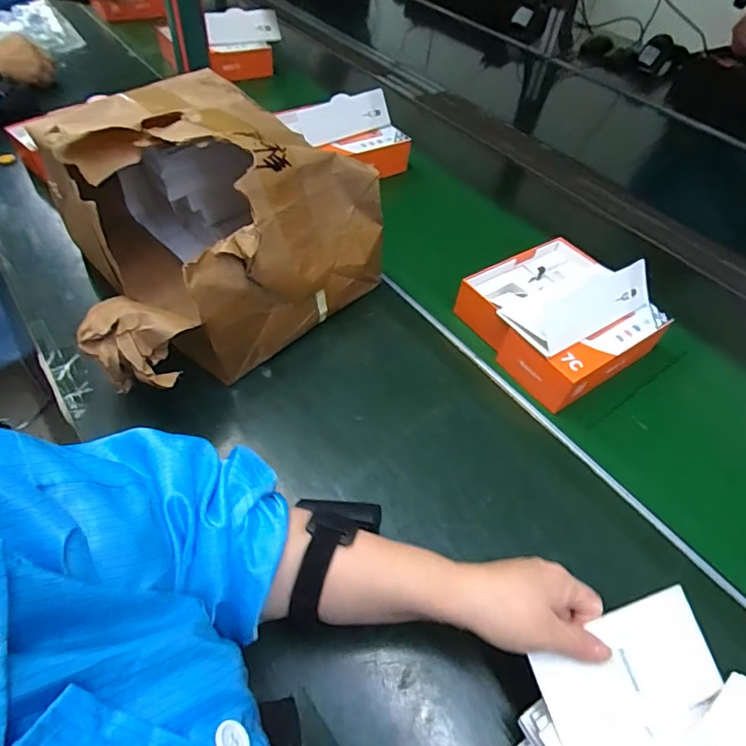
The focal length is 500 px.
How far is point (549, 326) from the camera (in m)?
0.545
